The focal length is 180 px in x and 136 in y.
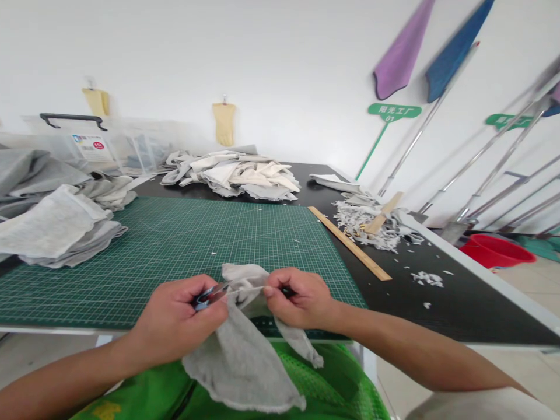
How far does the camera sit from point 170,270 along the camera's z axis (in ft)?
1.04

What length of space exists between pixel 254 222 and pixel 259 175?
0.30m

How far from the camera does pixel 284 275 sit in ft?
0.67

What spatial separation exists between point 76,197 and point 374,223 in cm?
74.7

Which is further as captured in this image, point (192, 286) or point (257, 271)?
point (257, 271)

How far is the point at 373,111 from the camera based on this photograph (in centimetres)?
114.7

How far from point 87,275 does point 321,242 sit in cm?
48.3

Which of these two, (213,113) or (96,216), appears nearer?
(96,216)

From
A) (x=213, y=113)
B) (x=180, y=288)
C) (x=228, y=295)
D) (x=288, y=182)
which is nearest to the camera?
(x=180, y=288)

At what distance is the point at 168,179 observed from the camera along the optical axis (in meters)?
0.68

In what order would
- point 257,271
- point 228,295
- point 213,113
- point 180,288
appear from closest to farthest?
point 180,288 → point 228,295 → point 257,271 → point 213,113

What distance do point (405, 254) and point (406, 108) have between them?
4.119 feet

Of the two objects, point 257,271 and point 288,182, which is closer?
point 257,271

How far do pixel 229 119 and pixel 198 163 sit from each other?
0.61 m

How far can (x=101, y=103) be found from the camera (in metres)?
0.89

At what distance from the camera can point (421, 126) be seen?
4.017 ft

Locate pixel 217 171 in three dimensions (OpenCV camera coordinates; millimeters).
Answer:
(-233, -193, 644)

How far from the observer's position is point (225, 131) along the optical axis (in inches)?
42.97

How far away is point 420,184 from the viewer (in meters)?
1.77

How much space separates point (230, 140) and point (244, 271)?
3.857 ft

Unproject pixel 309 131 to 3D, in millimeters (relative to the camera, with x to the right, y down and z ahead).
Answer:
(189, -698, 1220)

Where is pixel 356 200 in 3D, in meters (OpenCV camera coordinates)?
(0.298, -0.053, 0.755)

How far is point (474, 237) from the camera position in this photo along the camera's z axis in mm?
1764
